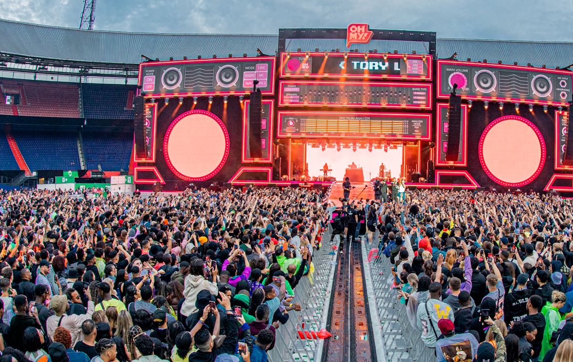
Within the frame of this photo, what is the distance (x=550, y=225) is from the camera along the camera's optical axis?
57.5 feet

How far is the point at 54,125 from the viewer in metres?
55.8

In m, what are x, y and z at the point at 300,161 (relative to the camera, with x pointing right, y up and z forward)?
(1.32, 1.71, 46.17)

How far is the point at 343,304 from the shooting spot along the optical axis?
13585 millimetres

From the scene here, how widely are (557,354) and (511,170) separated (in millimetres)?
36806

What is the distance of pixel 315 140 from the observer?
140ft

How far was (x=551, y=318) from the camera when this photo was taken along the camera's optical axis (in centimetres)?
666

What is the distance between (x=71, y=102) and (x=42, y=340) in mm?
53948

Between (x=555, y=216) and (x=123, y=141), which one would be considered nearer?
(x=555, y=216)

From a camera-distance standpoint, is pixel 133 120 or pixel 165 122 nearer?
pixel 165 122

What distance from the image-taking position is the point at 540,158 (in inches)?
1523

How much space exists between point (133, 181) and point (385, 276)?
3175 cm

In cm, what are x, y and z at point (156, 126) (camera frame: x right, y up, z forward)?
(-984, 430, 4314)

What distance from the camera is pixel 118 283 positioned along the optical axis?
1017cm

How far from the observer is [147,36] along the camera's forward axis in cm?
6704

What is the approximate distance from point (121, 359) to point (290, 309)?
2912 mm

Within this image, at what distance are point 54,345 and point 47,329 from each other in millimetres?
1543

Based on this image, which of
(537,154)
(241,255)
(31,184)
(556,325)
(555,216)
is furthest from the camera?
(31,184)

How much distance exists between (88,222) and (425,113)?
26664 millimetres

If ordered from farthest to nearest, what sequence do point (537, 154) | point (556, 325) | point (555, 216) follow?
point (537, 154) > point (555, 216) > point (556, 325)

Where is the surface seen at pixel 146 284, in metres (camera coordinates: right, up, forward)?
(-1.88, -1.40, 7.76)

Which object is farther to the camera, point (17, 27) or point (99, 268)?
point (17, 27)

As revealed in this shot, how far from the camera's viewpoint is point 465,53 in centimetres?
6471
